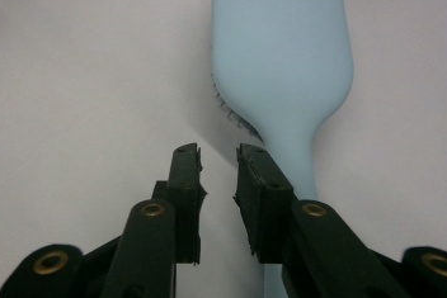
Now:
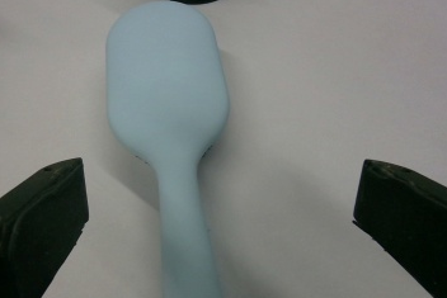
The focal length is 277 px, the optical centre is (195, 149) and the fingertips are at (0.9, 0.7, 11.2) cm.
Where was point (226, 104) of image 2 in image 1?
[350, 76]
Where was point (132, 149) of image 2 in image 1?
[241, 110]
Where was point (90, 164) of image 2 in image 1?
[170, 109]
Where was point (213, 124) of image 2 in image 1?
[335, 97]
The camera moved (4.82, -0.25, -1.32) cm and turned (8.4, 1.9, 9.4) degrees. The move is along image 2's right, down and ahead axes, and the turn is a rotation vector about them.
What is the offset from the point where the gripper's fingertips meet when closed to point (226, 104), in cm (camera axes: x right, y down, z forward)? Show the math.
Same point in image 1: (350, 76)
Lens distortion: small
Without the rotation = (350, 76) rotated by (-8.4, -1.9, -9.4) degrees = (323, 97)
Parallax in x = 323 - 226 = 97 px
Pixels from centre = 323 - 195 = 128 px
Depth = (focal length * move right - pixels from centre * move ahead) / parallax = (277 * 4.82 - 128 * (-1.32)) / 97 = (1335.14 - (-168.96)) / 97 = 1504.1 / 97 = 15.5 cm
Right of the camera = (x - centre x) * depth / focal length = (226 - 195) * 15.5 / 277 = 1.7 cm
Down from the camera = (y - centre y) * depth / focal length = (104 - 149) * 15.5 / 277 = -2.5 cm
Offset = (right, down, depth) - fingertips = (1.7, -2.5, 15.5) - (0.9, 0.7, 11.2) = (0.8, -3.2, 4.3) cm
Between the fingers? no
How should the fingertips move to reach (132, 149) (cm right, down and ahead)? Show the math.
Same point in image 1: (241, 110)
Lens distortion: small
Without the rotation = (241, 110) rotated by (-8.4, -1.9, -9.4) degrees = (228, 145)
Parallax in x = 228 - 132 = 96 px
Pixels from centre = 228 - 195 = 33 px
Depth = (focal length * move right - pixels from centre * move ahead) / parallax = (277 * 4.82 - 33 * (-1.32)) / 96 = (1335.14 - (-43.56)) / 96 = 1378.7 / 96 = 14.4 cm
Right of the camera = (x - centre x) * depth / focal length = (132 - 195) * 14.4 / 277 = -3.3 cm
Down from the camera = (y - centre y) * depth / focal length = (149 - 149) * 14.4 / 277 = 0.0 cm
Offset = (right, down, depth) - fingertips = (-3.3, 0.0, 14.4) - (0.9, 0.7, 11.2) = (-4.2, -0.7, 3.2) cm
Between the fingers? no
